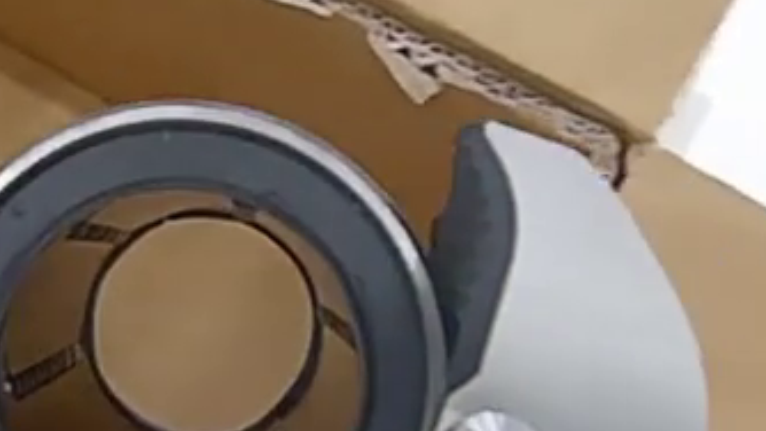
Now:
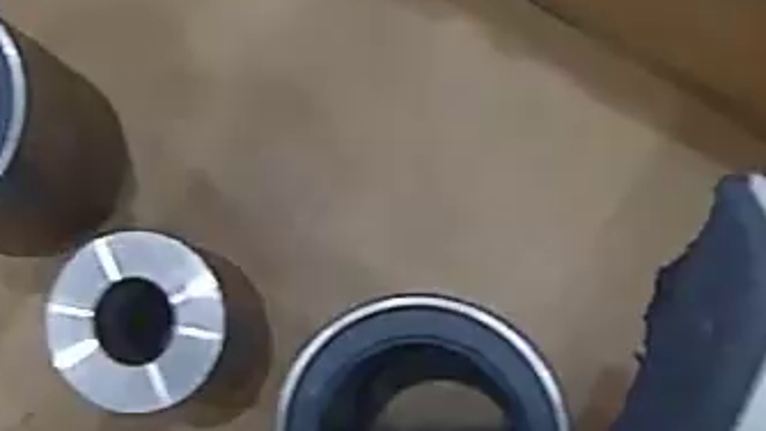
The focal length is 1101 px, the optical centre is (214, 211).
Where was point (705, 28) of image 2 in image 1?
hidden
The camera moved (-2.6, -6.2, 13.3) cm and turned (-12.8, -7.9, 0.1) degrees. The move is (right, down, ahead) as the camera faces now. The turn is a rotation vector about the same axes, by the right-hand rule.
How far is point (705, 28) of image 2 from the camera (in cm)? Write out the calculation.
In image 1: hidden, so can't triangulate
Depth by eye: about 21.4 cm
